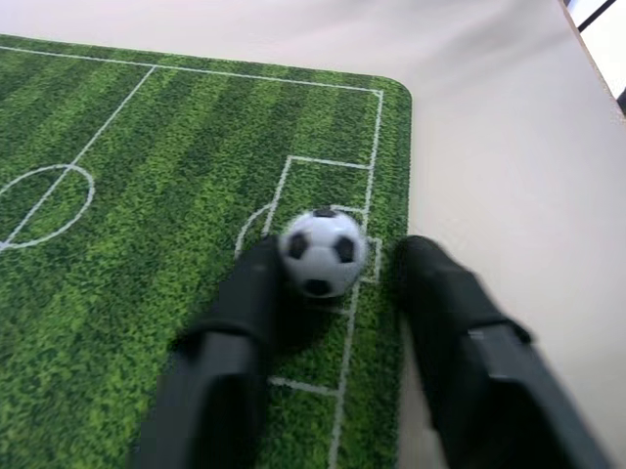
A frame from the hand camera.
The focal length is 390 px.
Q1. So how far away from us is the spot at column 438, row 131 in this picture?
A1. 5.8 inches

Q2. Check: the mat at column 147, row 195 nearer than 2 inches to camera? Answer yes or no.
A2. no

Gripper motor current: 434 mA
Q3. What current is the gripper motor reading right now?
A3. The gripper motor current reads 434 mA.

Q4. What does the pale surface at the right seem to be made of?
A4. Something smooth, possibly laminate or painted board

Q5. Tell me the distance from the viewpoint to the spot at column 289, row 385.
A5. 3.2 inches

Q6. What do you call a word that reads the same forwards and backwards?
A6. A palindrome

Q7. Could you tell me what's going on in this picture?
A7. A dark two-fingered gripper is positioned around a small black and white football on a green mat printed like a soccer pitch, lying on a pale surface.

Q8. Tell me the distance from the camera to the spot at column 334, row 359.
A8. 3.3 inches

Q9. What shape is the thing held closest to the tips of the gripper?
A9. Round, like a ball

